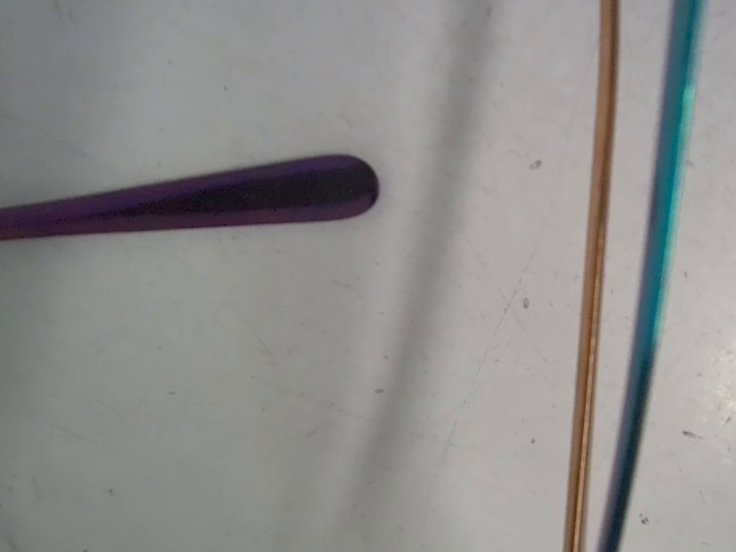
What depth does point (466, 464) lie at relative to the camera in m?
0.131

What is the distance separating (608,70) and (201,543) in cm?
13.3

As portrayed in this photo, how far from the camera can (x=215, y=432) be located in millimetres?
141

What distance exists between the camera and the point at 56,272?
5.50 inches

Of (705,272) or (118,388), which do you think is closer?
(705,272)

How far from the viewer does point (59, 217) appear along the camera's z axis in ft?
0.451

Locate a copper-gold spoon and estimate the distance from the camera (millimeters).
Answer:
[598, 202], 116 millimeters

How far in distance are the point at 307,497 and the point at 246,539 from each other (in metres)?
0.018

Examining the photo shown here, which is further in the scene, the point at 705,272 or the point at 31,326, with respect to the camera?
the point at 31,326

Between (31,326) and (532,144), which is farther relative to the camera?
(31,326)

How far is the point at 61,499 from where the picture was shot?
5.89 inches

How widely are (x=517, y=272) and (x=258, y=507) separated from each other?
79mm

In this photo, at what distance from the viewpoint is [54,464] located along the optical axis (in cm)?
14.8

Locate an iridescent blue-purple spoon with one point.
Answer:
(664,202)

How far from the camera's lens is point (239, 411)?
0.139 metres

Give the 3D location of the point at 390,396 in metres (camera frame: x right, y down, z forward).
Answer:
(0.006, 0.025, 0.132)

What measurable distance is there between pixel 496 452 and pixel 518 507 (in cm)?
1.5

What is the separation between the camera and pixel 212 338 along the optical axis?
13.7cm

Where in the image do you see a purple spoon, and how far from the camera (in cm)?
(131,205), 13.5 cm

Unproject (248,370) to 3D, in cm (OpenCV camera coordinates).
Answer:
(-2.4, 2.0, 13.7)
